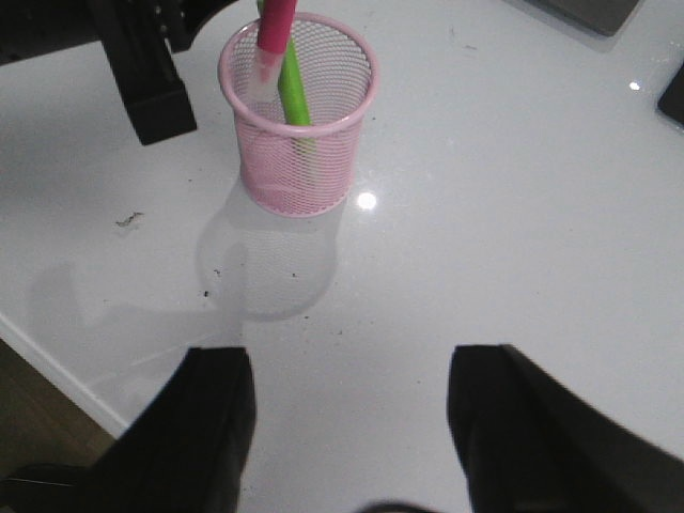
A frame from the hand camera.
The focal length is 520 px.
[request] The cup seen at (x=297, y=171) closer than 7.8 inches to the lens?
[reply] no
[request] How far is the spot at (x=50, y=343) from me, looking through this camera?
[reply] 12.2 inches
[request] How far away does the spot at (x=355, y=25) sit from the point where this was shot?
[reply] 17.8 inches
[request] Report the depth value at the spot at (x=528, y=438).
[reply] 3.4 inches
